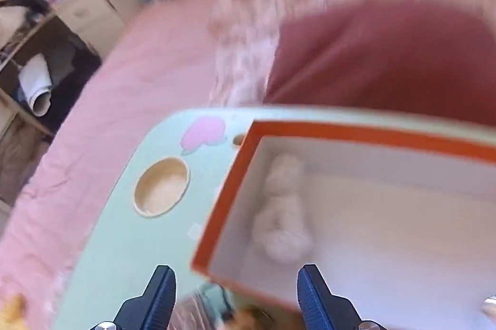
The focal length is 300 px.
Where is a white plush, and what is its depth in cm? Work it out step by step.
Position in the image: (279, 226)
Edge pixels: (271, 197), (288, 263)
Size in the image = √((288 − 271)² + (263 − 197)²) = 68 px
True size ≈ 4.6 cm
Distance from the camera = focal length × true size ÷ size in the image = 300 × 4.6 ÷ 68 = 20.3 cm
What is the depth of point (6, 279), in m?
0.57
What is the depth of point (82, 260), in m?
0.28
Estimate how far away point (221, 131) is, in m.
0.29
